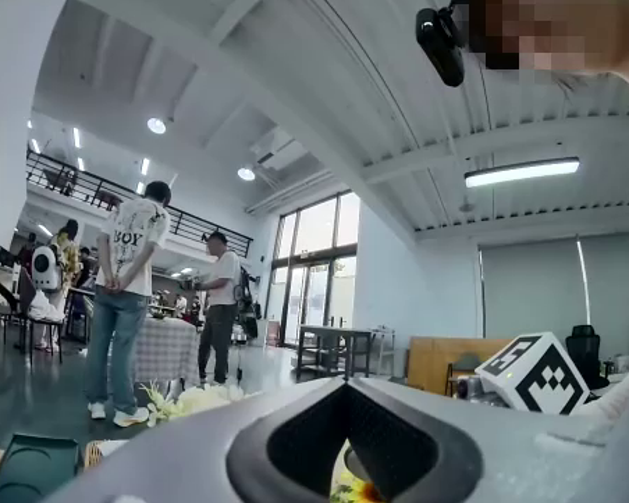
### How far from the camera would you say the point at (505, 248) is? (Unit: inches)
107.8 in

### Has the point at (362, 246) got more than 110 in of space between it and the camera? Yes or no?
yes

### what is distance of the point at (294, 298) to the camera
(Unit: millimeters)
5665 mm

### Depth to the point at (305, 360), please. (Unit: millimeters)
3094 mm

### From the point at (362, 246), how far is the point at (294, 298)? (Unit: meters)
2.425 m

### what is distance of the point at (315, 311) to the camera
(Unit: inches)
201.6 in

